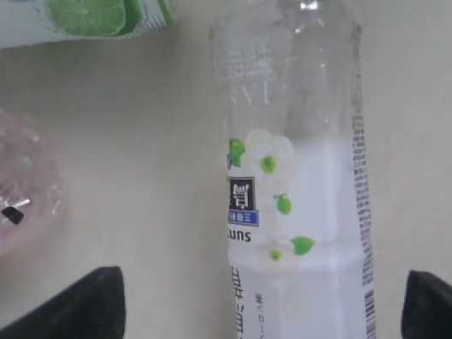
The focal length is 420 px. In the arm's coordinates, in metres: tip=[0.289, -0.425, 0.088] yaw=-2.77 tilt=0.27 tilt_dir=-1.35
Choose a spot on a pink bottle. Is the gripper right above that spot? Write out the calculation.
Pink bottle: at (27, 182)
Going straight down, the gripper lands at: (264, 259)
Error right in the image ≈ -0.095 m
Error up in the image ≈ 0.028 m
Image right, in the arm's axes = (cos(yaw), sin(yaw)) = (cos(-2.77), sin(-2.77)) = (-0.932, -0.363)
Image up, in the arm's axes = (-sin(yaw), cos(yaw)) = (0.363, -0.932)
Move = error right × image right + error up × image up = -0.095 × (-0.932, -0.363) + 0.028 × (0.363, -0.932) = (0.099, 0.008) m
New position = tip + move = (0.289, -0.425) + (0.099, 0.008) = (0.388, -0.417) m
Distance to move = √(0.099² + 0.008²) = 0.099 m
Lined up (within 0.02 m)? 0.099 ≥ 0.02, so no
